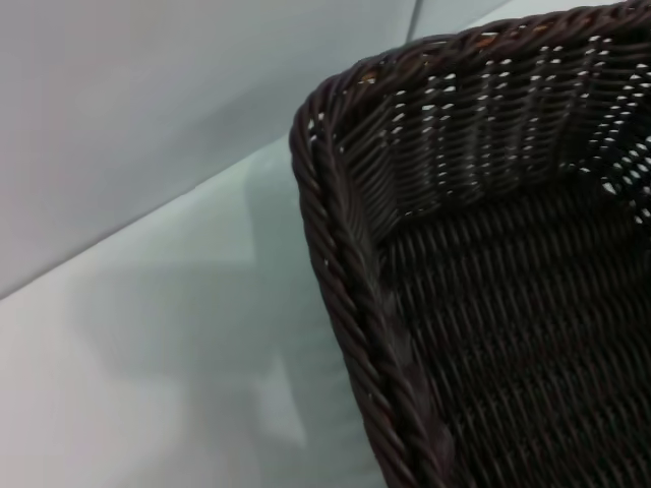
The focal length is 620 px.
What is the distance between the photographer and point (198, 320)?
29.8cm

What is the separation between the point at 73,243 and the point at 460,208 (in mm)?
196

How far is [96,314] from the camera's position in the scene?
0.982ft

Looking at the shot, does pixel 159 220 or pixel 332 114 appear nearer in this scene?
pixel 332 114

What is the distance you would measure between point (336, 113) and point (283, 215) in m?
0.116

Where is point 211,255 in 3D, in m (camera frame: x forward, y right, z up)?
(0.316, -0.055, -0.005)

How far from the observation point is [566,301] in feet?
1.009

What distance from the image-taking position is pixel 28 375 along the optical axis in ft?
0.927

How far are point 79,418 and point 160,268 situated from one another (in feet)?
0.257

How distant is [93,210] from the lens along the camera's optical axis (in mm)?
301

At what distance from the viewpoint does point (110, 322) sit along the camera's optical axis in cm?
29.7

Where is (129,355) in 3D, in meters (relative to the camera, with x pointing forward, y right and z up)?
(0.289, -0.088, -0.051)

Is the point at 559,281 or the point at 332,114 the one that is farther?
the point at 559,281

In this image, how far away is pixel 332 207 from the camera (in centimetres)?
20.3

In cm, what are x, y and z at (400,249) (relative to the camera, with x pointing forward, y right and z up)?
(31.2, 4.1, -0.1)

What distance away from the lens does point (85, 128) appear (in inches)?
10.02

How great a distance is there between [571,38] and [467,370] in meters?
0.150

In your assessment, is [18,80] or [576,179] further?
[576,179]

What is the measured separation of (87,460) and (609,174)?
289 mm

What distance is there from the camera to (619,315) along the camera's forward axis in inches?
12.07

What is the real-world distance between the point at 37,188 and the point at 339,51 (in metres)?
0.160
